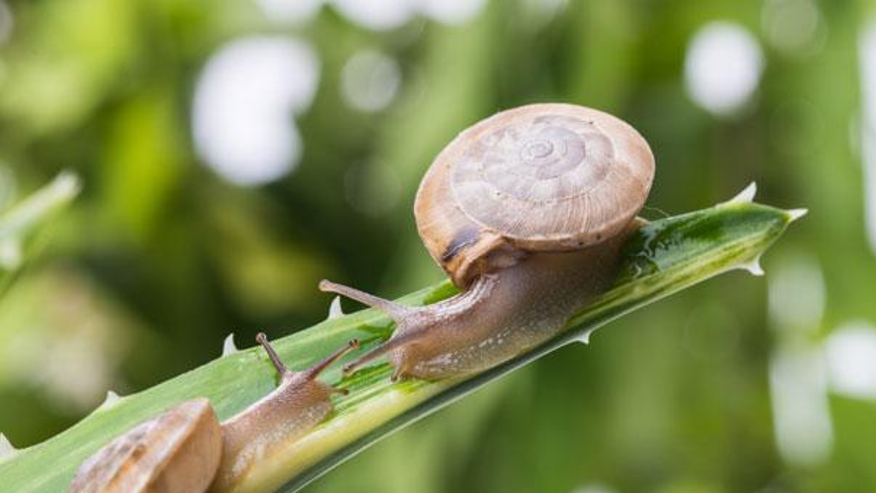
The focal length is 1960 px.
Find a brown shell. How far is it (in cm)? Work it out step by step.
Position in the image: (530, 188)
Endpoints: (417, 226), (647, 147)
Size in pixels = sqrt((647 - 417)^2 + (226 - 147)^2) = 243 px
Real size ≈ 2.5 cm
Distance = focal length * real size / size in pixels = 1960 * 2.5 / 243 = 20.2 cm
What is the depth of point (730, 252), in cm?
16.7
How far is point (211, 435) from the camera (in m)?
0.176
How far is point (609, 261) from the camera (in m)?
0.198
